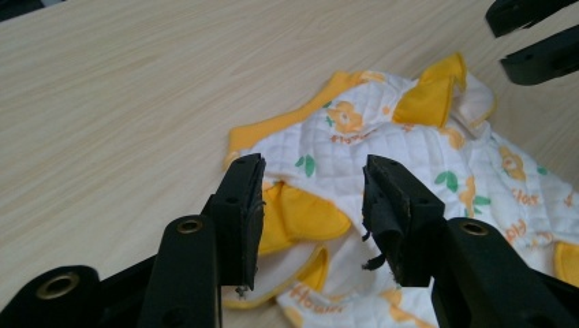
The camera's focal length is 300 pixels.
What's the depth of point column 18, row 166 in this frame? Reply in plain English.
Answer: In this image, the depth of point column 18, row 166 is roughly 7 inches.
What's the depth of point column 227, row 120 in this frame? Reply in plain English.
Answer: In this image, the depth of point column 227, row 120 is roughly 9 inches.
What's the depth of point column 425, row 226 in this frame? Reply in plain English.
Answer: In this image, the depth of point column 425, row 226 is roughly 3 inches.
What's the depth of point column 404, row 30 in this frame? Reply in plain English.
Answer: In this image, the depth of point column 404, row 30 is roughly 11 inches.
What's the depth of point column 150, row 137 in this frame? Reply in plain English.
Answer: In this image, the depth of point column 150, row 137 is roughly 8 inches.
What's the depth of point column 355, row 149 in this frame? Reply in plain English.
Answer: In this image, the depth of point column 355, row 149 is roughly 7 inches.
